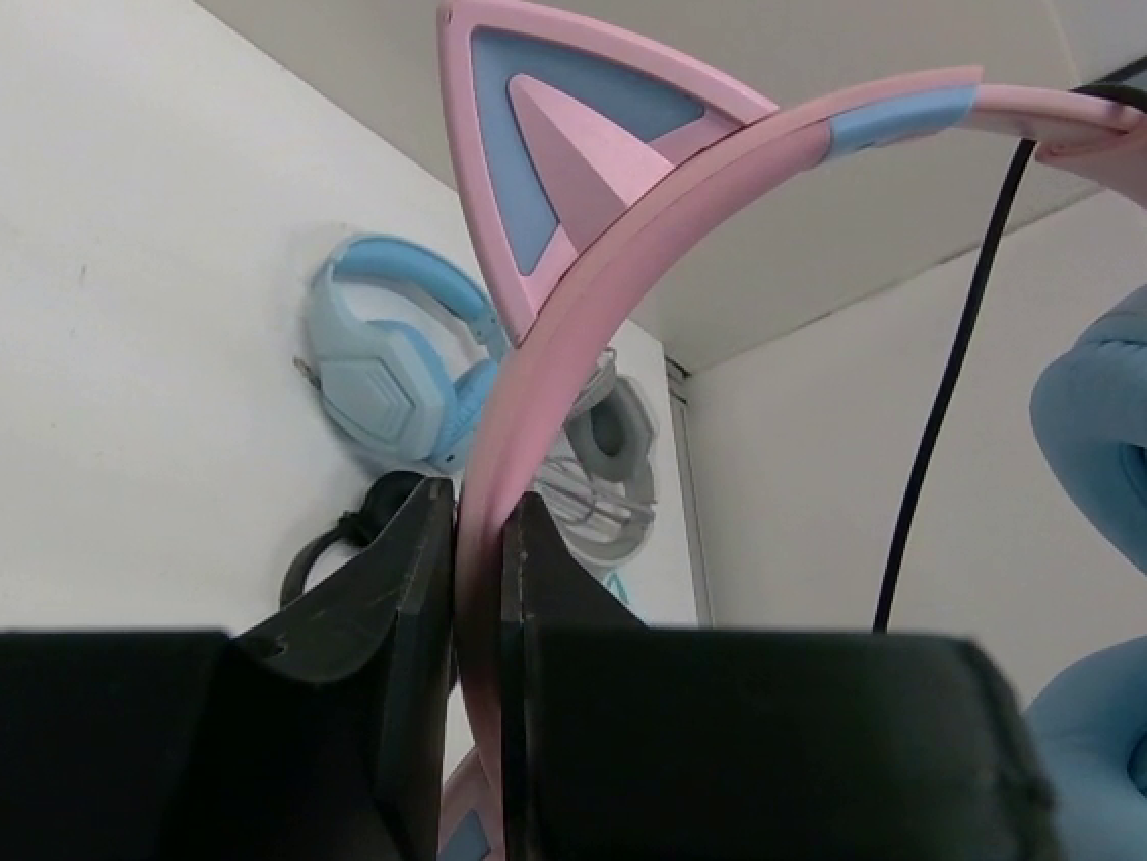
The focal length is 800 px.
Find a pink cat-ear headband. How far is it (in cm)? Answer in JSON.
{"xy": [601, 147], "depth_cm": 12.8}
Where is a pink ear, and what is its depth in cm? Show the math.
Location: (575, 112)
Opposite edges: (446, 4), (628, 206)
Apparent span = √((628 − 446)² + (206 − 4)²) = 272 px
Real span ≈ 4.4 cm
Distance from the camera = focal length × real span / apparent span = 800 × 4.4 / 272 = 12.9 cm
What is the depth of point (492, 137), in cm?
12.9
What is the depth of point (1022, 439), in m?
0.847
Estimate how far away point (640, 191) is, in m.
0.126
